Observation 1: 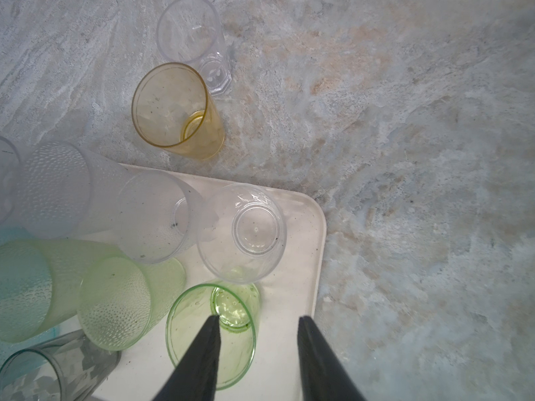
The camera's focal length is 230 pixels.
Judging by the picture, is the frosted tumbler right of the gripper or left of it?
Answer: left
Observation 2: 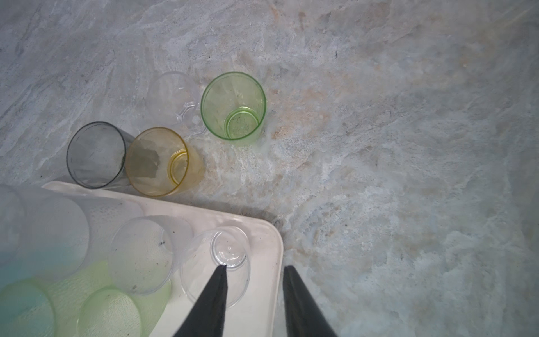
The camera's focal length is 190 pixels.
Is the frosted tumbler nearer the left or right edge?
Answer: left
